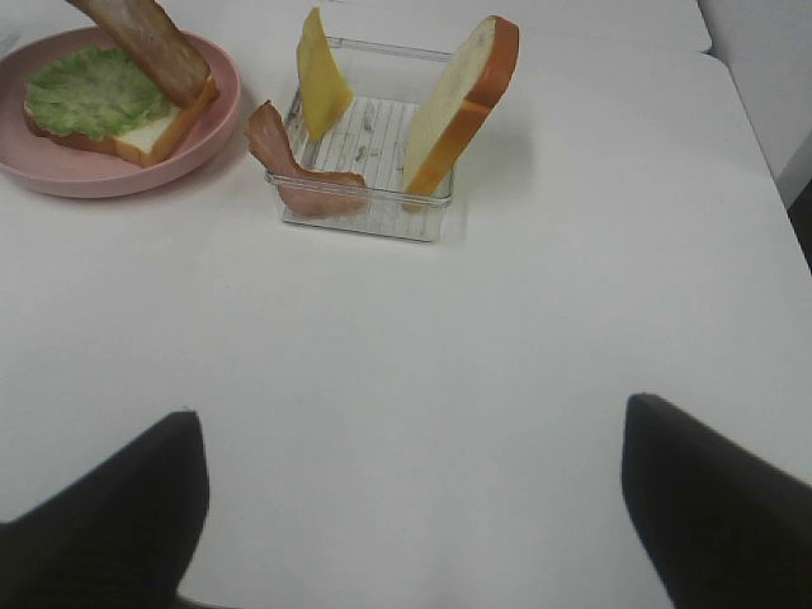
How far forward, along the gripper's axis, is the bread slice near <475, 79> from the tips of the jaws in centimetres? Answer: approximately 33.5 cm
Checking alignment with the bread slice near <475, 79>: does the arm go left or right? Answer: right
How should the TCP move vertically in its camera image, up or down, to point straight at the bread slice near <475, 79>? Answer: up
